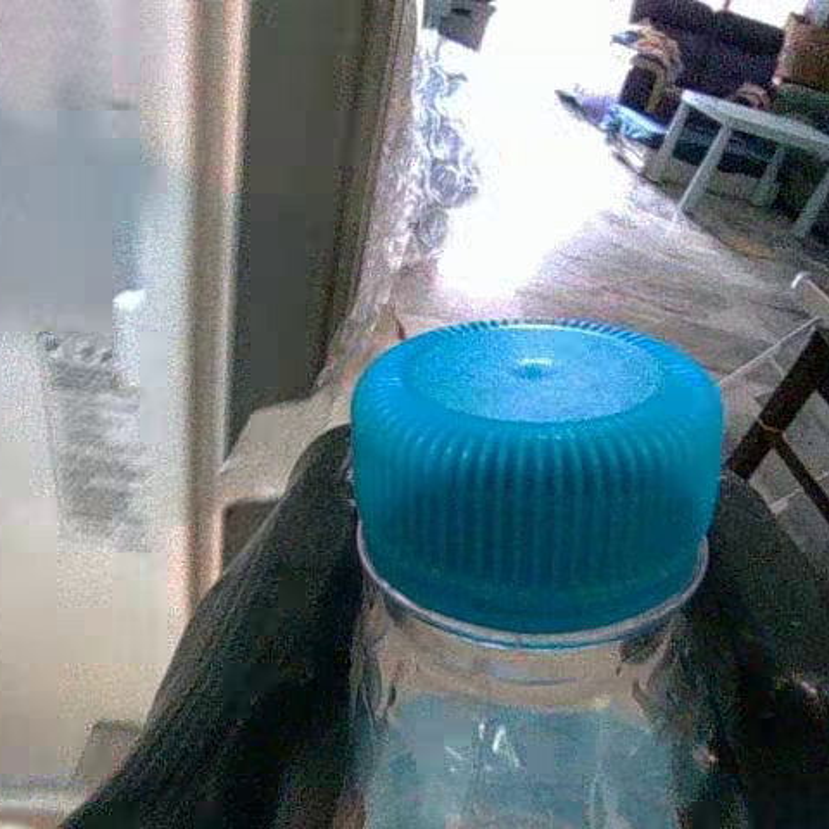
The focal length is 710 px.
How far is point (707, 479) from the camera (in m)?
0.061
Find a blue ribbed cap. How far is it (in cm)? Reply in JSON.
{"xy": [537, 458], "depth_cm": 5.5}
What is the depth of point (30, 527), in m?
0.253
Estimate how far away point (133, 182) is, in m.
0.182
